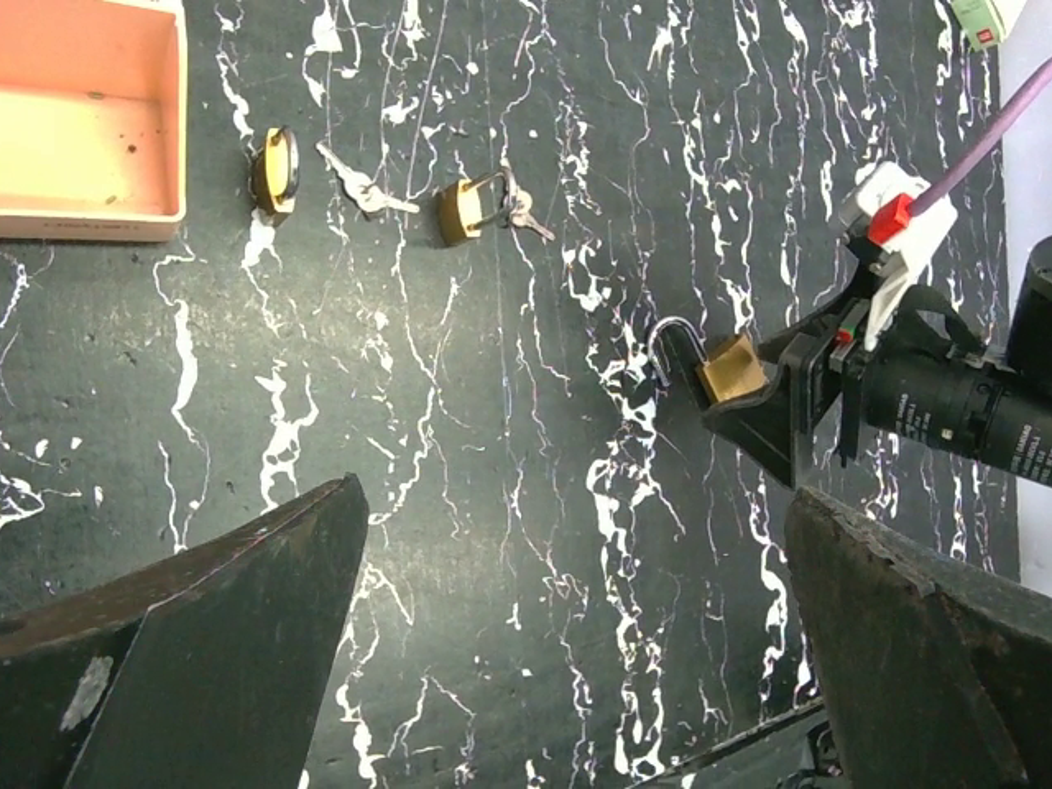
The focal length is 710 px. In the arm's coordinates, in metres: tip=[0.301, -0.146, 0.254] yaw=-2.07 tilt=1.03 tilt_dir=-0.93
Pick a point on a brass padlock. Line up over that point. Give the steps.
Brass padlock: at (730, 373)
Spot straight below the gripper: (296, 444)
Error right in the picture: about 0.278 m
Error up in the picture: about 0.042 m
Picture right, in the arm's axes = (cos(yaw), sin(yaw)) = (cos(-2.07), sin(-2.07)) = (-0.479, -0.878)
Picture up, in the arm's axes = (-sin(yaw), cos(yaw)) = (0.878, -0.479)
Move = error right * picture right + error up * picture up = 0.278 * (-0.479, -0.878) + 0.042 * (0.878, -0.479) = (-0.096, -0.264) m
Target = tip + move = (0.301, -0.146) + (-0.096, -0.264) = (0.205, -0.410) m
Distance to move = sqrt((-0.096)^2 + (-0.264)^2) = 0.281 m
Lined up before the move (within 0.02 m)? 0.281 >= 0.02, so no
